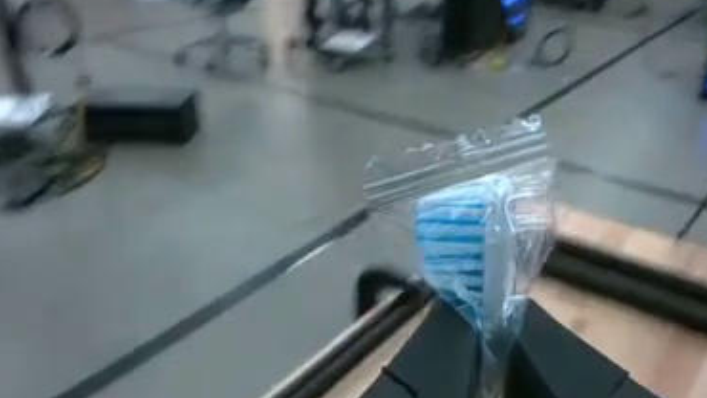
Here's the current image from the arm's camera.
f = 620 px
Up or down, in the image from the gripper's camera, to point the fingers at the wrapped blue-and-white toothbrush at pixel column 472, row 228?
[a] down
[b] up
b
